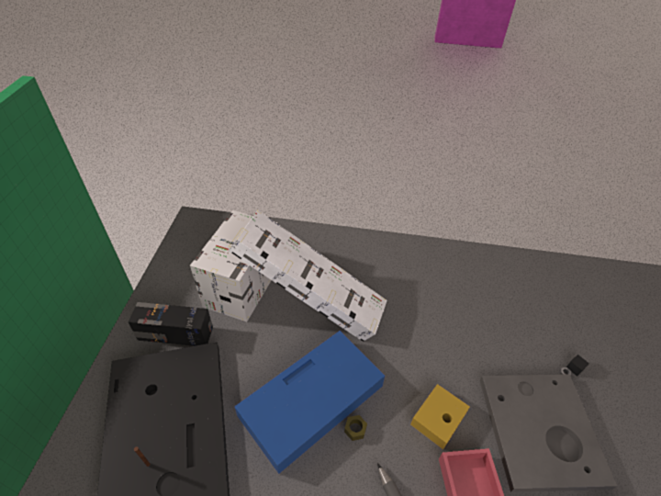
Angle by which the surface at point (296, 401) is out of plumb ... 90°
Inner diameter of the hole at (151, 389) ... 0.6 in
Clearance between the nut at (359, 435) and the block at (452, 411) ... 2.3 in
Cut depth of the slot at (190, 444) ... 0.2 in
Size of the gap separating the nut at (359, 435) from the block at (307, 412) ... 0.2 in
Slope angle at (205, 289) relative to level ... 90°
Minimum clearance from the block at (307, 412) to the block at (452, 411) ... 2.3 in
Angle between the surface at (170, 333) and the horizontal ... 90°
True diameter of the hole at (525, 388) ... 0.8 in
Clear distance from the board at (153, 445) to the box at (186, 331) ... 0.2 in
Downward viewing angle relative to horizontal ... 47°
